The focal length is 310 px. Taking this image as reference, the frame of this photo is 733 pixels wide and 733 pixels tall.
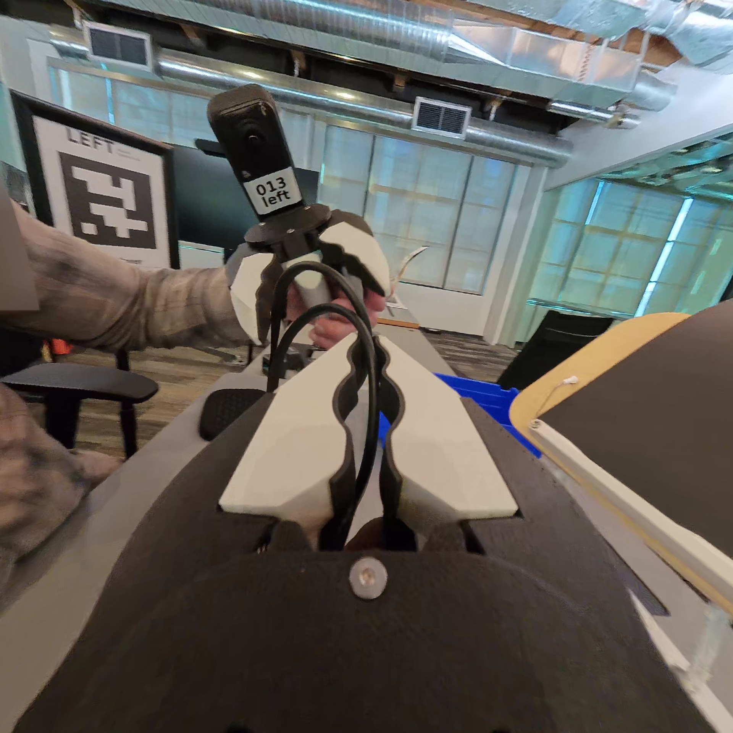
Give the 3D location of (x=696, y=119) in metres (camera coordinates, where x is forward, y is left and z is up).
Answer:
(2.560, -2.751, 2.058)

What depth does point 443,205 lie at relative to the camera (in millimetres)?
4960

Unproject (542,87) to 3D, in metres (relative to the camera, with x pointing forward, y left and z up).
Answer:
(2.806, -1.608, 2.548)

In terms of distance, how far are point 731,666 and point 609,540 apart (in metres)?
0.146

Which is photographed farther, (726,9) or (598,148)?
(598,148)

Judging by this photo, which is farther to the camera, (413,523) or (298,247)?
(298,247)

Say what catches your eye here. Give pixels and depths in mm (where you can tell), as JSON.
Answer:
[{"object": "chair armrest", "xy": [79, 385], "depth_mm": 543}, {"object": "looped black cable", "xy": [372, 416]}]

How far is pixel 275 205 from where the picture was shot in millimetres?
259

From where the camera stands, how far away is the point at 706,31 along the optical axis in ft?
6.785

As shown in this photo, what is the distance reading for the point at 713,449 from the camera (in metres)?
0.250

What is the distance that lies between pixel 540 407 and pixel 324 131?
5487 millimetres

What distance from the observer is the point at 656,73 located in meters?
2.941

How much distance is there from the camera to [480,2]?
7.008ft

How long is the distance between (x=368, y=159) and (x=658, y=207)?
4.655m

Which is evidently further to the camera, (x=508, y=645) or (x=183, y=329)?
(x=183, y=329)

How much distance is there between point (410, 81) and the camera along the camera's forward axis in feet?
13.068

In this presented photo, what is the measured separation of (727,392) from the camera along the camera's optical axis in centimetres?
27.8

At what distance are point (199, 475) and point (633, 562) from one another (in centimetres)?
57.6
